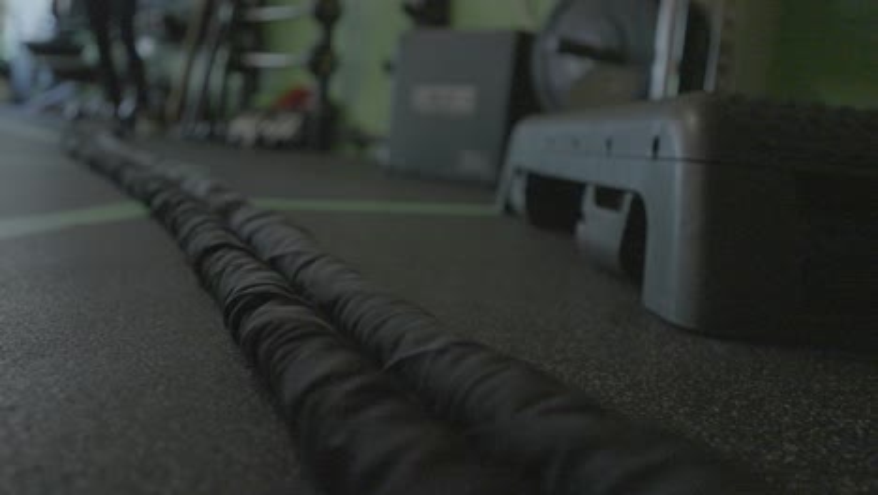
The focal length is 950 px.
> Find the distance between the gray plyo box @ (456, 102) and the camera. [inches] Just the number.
147.1
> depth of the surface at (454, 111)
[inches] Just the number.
147.2
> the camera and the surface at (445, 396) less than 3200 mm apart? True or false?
True.
